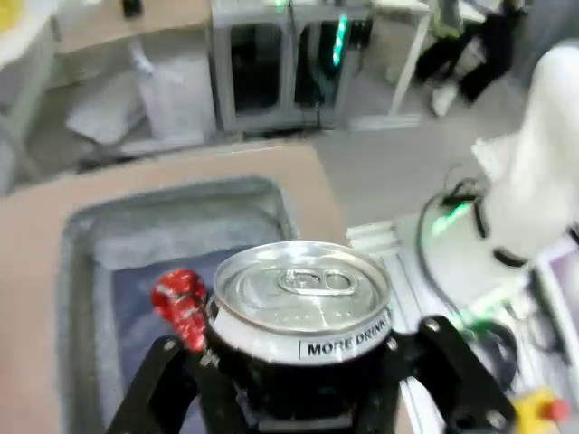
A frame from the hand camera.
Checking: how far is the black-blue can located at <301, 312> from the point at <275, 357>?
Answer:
1.6 cm
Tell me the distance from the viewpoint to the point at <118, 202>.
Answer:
28.7 cm
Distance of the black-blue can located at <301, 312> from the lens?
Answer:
9.5 cm
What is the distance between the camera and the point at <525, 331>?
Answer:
43.8 cm
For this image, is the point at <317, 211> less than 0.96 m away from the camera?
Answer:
Yes
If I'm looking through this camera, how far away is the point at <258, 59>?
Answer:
150.6 cm
